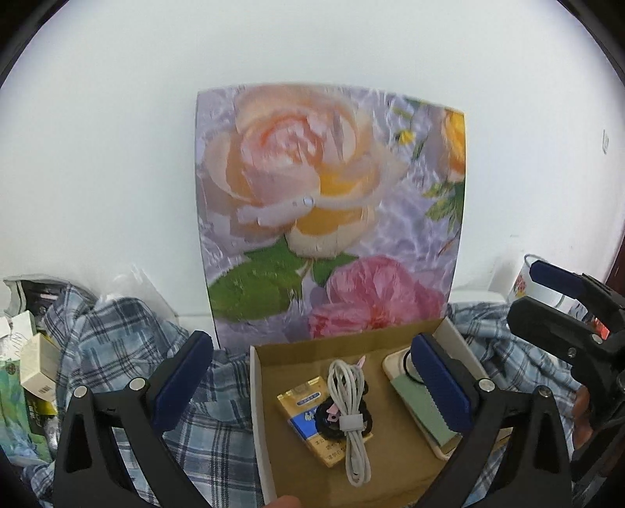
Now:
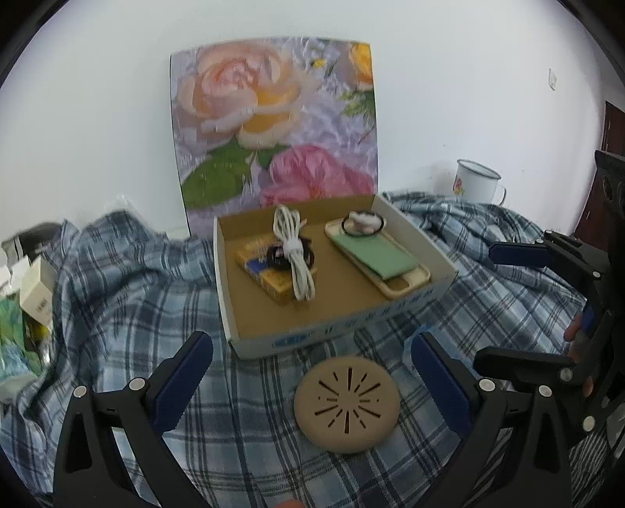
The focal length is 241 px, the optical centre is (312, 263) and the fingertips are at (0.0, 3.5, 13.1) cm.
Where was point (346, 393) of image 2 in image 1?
out of view
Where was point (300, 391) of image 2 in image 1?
out of view
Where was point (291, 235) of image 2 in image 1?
[352, 404]
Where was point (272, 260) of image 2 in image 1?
[322, 422]
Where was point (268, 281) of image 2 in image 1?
[316, 449]
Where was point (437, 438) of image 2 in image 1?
out of view
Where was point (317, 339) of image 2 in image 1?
out of view
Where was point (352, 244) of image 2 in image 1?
[412, 392]
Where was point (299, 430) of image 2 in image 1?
out of view
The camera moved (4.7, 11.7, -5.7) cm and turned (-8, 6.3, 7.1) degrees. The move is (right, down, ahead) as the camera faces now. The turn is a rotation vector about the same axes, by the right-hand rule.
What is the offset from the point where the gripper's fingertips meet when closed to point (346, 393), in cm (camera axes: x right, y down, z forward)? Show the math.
In image 1: out of view, so can't triangulate
Depth ~ 16.2 cm
Right of the camera ~ 2.6 cm
Down from the camera ~ 9.8 cm
Offset = (right, down, depth) - fingertips = (2.6, 9.8, 16.2) - (0.0, 3.5, 13.1) = (2.6, 6.3, 3.1) cm
Would closing now pinch that exact spot? no
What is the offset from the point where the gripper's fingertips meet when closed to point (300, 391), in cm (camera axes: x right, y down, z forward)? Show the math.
In image 1: out of view, so can't triangulate
Depth ~ 16.4 cm
Right of the camera ~ -0.9 cm
Down from the camera ~ 9.7 cm
Offset = (right, down, depth) - fingertips = (-0.9, 9.7, 16.4) - (0.0, 3.5, 13.1) = (-0.9, 6.2, 3.3) cm
Would closing now pinch that exact spot? no
